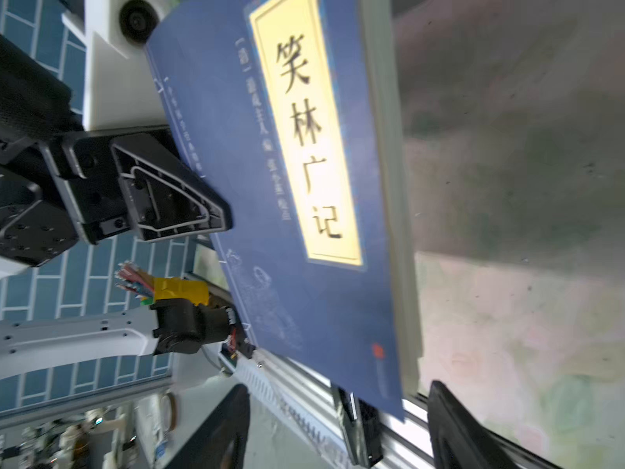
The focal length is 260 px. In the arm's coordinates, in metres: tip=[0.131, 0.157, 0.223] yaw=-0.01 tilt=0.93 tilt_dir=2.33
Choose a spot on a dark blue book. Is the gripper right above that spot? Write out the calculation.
Dark blue book: pixel (276, 75)
Where the gripper would land: (377, 376)
Offset right in the image ≈ -0.002 m
Offset up in the image ≈ 0.105 m
Image right, in the arm's axes = (cos(yaw), sin(yaw)) = (cos(-0.01), sin(-0.01)) = (1.000, -0.010)
Image up, in the arm's axes = (-sin(yaw), cos(yaw)) = (0.010, 1.000)
Move = offset right × image right + offset up × image up = -0.002 × (1.000, -0.010) + 0.105 × (0.010, 1.000) = (-0.001, 0.105) m
Goal = tip + move = (0.131, 0.157) + (-0.001, 0.105) = (0.130, 0.262) m
Distance to move = √((-0.001)² + 0.105²) = 0.105 m
Lined up (within 0.02 m)? 0.105 ≥ 0.02, so no
